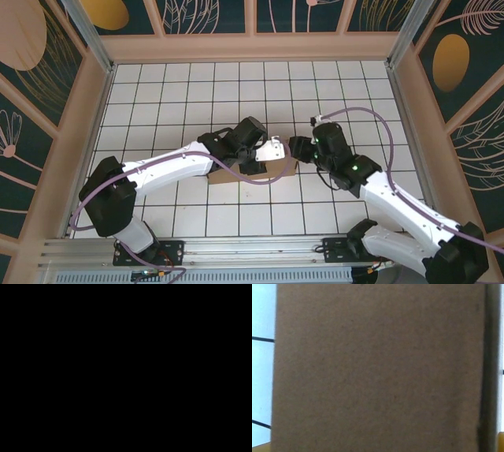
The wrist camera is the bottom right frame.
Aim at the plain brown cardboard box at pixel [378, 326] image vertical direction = up
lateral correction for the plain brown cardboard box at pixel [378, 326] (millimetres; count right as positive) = -9
